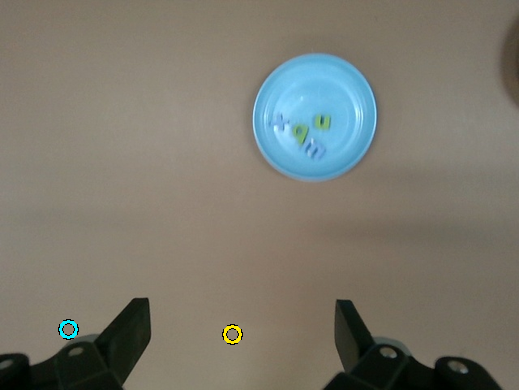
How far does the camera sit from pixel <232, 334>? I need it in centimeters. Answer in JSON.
{"estimate_cm": 62.2}
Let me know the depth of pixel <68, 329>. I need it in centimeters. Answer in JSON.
{"estimate_cm": 66.4}
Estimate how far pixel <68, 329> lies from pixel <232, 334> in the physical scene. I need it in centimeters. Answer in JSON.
{"estimate_cm": 35.6}
